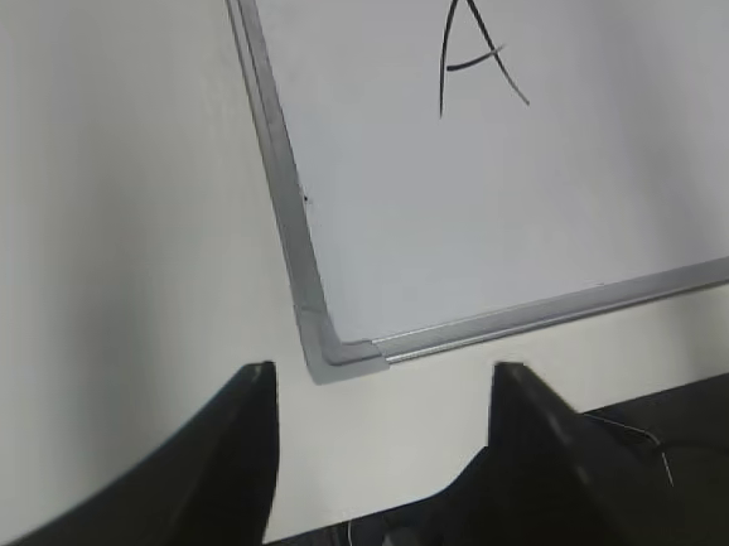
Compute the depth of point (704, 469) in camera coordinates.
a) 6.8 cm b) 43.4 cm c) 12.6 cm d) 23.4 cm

b

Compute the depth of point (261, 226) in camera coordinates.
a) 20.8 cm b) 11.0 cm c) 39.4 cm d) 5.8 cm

c

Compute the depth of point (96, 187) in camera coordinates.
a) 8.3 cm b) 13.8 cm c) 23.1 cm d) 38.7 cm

d

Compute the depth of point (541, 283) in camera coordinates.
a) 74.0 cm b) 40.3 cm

b

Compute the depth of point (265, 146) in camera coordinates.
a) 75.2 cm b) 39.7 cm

b

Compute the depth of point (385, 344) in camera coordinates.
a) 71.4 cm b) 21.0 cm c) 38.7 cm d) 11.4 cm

c

